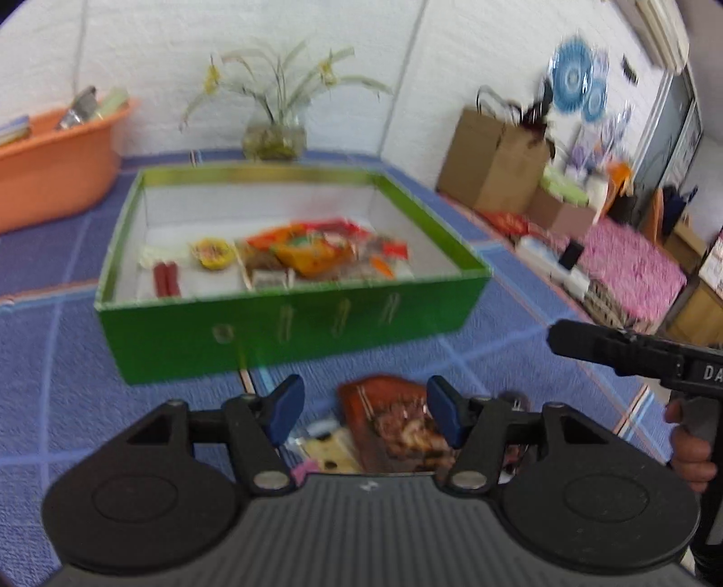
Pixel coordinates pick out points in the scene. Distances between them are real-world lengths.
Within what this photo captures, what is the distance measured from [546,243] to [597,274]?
0.605ft

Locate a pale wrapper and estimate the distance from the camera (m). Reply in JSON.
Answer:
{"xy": [332, 452], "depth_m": 0.173}

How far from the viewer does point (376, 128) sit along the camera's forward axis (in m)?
0.684

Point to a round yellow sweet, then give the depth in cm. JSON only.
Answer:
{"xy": [213, 253], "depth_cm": 27.0}

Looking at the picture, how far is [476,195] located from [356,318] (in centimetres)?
67.5

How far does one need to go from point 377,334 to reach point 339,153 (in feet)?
1.816

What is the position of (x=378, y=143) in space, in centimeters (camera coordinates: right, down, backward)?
(1.4, -36.0, -71.5)

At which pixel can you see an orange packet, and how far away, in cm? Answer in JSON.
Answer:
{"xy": [312, 253], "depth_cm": 27.6}

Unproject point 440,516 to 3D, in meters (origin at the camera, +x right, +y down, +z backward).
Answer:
(0.011, 0.037, -0.048)

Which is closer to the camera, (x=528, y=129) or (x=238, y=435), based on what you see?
(x=238, y=435)

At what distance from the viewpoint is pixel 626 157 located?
135.2 centimetres

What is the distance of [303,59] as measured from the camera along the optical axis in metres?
0.504

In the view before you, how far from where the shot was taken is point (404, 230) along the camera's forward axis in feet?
1.173

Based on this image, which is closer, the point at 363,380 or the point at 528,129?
the point at 363,380

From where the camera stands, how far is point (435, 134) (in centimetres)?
76.7

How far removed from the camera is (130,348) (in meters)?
0.152

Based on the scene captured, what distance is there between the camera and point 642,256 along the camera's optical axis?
1.211 meters

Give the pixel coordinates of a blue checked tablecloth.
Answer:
(54, 384)

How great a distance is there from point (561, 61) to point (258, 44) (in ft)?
3.031

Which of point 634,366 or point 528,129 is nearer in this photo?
point 634,366

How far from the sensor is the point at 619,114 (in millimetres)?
1077
